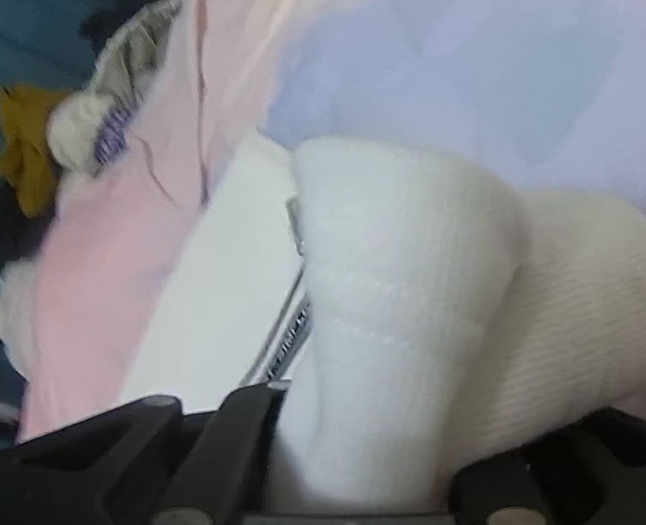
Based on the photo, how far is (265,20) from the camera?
0.351 m

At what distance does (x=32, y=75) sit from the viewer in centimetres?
132.7

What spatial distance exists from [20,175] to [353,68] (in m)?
1.047

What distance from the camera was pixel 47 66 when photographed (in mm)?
1339

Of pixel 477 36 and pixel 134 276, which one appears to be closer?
pixel 477 36

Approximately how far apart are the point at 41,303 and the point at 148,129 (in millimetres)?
189

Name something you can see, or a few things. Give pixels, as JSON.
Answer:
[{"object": "white pants", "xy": [419, 285]}]

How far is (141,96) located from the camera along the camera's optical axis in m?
0.943

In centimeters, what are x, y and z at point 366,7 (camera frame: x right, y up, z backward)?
(2.1, 13.0, -27.1)

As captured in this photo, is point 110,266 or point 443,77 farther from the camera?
point 110,266

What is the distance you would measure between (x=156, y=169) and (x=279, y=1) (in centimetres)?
15.0

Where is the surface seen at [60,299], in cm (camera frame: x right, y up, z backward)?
(-22.2, -3.4, -44.8)

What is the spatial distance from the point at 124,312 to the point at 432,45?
0.862ft

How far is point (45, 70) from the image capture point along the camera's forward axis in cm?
133.9

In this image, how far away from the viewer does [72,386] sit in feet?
1.274

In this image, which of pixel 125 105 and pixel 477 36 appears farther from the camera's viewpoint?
pixel 125 105

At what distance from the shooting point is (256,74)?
0.339 metres

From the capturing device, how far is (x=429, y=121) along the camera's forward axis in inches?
8.57
